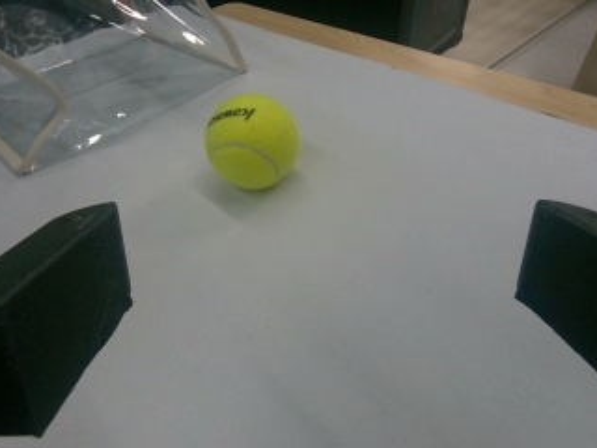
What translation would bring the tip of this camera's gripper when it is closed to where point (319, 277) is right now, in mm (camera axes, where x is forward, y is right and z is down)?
(131, 5, 25)

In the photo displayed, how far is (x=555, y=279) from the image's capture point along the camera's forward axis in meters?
0.082

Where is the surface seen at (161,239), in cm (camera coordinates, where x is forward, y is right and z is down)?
(27.3, -9.3, 1.1)

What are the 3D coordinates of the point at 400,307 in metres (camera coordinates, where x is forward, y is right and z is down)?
(0.226, 0.056, 0.046)

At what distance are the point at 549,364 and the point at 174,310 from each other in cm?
19.8

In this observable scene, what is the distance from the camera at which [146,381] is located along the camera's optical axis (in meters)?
0.204

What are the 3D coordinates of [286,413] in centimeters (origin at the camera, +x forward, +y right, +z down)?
(18.9, -0.6, 8.8)

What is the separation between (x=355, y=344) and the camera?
211 millimetres

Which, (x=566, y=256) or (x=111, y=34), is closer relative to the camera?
(x=566, y=256)

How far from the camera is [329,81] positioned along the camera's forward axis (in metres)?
0.418

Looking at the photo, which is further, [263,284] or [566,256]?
[263,284]

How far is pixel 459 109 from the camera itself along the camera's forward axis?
0.362 m

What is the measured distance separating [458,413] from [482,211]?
14.0 cm

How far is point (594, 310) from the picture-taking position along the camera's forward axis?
0.074 meters

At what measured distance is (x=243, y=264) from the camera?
0.834 ft

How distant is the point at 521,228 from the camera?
0.858 ft

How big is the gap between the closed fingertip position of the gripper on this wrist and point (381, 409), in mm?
114

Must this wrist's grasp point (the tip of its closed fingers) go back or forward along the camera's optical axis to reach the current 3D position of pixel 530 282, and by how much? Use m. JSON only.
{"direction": "back", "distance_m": 0.025}

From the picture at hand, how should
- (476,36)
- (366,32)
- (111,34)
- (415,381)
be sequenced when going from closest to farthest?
(415,381) → (111,34) → (366,32) → (476,36)

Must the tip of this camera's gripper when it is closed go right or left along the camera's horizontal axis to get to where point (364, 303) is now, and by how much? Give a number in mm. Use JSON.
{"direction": "right", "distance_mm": 30}

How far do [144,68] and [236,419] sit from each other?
421mm

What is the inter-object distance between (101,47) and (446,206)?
1.616ft

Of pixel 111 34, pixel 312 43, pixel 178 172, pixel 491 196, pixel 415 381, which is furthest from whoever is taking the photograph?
pixel 111 34

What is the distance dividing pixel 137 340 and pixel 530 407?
198mm

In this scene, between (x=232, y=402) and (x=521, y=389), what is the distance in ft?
0.449

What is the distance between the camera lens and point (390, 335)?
214mm

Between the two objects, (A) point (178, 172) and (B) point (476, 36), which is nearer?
(A) point (178, 172)
